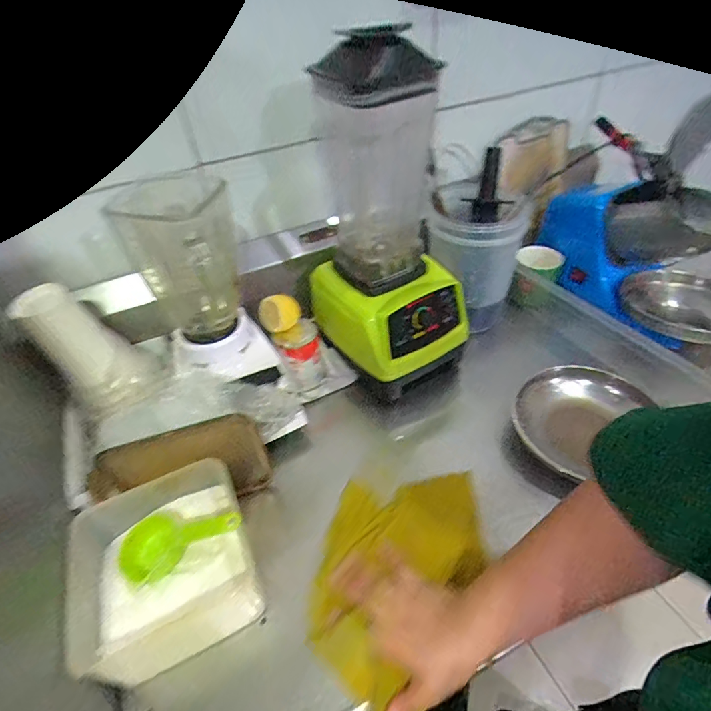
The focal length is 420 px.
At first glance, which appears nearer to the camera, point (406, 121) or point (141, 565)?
point (141, 565)

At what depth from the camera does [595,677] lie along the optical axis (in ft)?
3.855

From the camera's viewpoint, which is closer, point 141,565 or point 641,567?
point 641,567

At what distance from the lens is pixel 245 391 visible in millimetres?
508

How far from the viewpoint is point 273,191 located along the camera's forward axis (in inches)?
28.90

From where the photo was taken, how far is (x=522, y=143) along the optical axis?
88.7 cm

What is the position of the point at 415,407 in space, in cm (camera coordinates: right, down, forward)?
(10.3, 8.9, 72.8)

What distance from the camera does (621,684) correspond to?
1.151 meters

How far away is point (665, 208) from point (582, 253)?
0.235m

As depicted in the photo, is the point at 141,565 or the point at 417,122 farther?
the point at 417,122

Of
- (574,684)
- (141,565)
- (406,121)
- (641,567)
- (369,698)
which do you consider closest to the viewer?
(641,567)

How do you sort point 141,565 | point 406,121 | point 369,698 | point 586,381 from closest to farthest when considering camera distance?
point 369,698 < point 141,565 < point 406,121 < point 586,381

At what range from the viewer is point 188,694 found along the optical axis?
0.473 meters

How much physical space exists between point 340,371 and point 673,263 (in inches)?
24.93

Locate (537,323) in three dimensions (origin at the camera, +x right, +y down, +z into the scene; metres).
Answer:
(0.348, -0.062, 0.807)

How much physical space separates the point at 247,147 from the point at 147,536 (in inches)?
22.84

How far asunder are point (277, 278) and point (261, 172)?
176mm

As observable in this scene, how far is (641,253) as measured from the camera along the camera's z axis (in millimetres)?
863

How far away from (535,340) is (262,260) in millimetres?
547

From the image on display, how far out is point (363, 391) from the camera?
0.740 meters

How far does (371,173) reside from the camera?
578 millimetres

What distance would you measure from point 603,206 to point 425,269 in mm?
379

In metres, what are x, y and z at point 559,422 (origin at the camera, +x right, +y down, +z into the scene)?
(0.312, 0.103, 0.648)
